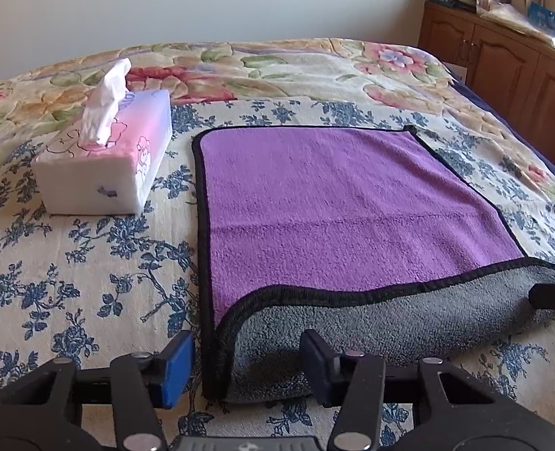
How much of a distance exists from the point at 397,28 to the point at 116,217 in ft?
5.792

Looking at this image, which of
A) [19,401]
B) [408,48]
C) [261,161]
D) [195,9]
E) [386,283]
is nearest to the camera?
[19,401]

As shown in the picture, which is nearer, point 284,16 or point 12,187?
point 12,187

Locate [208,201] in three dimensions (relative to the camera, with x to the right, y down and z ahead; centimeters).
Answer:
(-5.3, -1.9, 27.4)

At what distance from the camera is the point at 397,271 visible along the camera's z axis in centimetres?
22.8

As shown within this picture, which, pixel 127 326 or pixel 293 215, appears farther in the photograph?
pixel 293 215

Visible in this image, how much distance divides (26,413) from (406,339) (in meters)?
0.169

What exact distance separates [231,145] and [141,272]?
0.184 metres

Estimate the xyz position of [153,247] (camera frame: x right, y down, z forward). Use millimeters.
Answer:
(-85, 14, 234)

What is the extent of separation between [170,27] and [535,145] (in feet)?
4.960

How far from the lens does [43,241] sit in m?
0.227

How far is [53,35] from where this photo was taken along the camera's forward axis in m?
1.137

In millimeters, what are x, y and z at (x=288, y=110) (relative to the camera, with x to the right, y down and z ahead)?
(16, -148, 444)

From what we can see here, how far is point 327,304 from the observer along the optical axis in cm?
17.8

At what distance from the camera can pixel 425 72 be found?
80.0 centimetres

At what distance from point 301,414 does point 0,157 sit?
18.21 inches

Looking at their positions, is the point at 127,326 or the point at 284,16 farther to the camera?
the point at 284,16

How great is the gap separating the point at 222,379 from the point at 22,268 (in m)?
0.175

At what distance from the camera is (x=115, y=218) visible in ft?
0.839

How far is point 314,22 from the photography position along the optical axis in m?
1.439

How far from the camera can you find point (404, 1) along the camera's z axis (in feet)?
4.678

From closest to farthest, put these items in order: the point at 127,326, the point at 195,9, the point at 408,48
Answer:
the point at 127,326, the point at 408,48, the point at 195,9

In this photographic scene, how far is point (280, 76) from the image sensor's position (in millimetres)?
644
